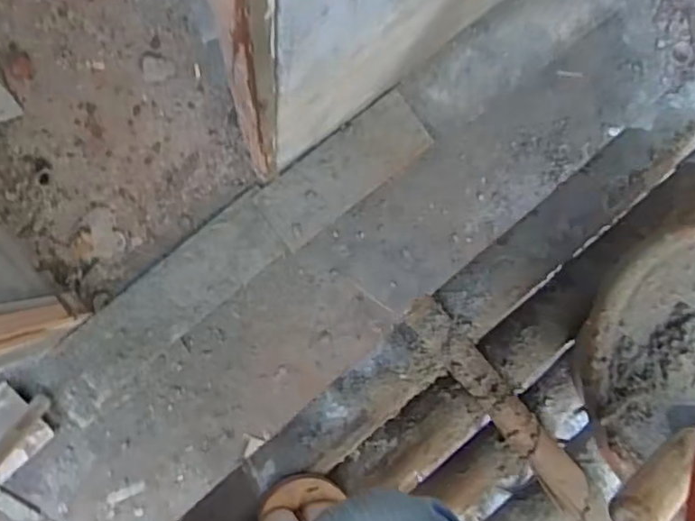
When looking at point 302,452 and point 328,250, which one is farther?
point 328,250

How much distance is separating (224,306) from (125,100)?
0.880 metres

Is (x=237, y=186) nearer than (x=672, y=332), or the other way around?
(x=672, y=332)

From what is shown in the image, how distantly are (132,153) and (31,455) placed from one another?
121.5cm

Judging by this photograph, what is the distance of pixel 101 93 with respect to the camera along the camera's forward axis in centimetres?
240.5

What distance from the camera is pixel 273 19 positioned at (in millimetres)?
850

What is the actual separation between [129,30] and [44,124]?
48.8cm

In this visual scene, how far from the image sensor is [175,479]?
257.6 cm

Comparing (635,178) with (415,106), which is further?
(415,106)

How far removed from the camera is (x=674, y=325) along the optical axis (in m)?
0.550

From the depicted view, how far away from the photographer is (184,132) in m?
2.464

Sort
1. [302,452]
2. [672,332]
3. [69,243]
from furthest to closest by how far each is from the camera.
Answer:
[69,243]
[302,452]
[672,332]

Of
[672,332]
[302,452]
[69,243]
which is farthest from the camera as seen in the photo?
[69,243]

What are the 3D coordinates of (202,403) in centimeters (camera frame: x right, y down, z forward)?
(-58.3, 57.5, 253.9)

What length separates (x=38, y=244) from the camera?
94.45 inches

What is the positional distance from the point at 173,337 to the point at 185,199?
0.543 meters

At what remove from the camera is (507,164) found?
2723 millimetres

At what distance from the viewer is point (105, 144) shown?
242.6cm

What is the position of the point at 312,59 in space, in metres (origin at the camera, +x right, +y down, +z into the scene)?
(-0.066, -0.382, 1.212)

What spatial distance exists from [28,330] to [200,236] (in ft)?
2.626

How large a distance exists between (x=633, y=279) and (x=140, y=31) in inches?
91.43

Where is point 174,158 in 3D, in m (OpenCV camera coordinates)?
(-0.674, -0.400, 2.465)

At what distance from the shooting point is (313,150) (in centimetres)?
250.0
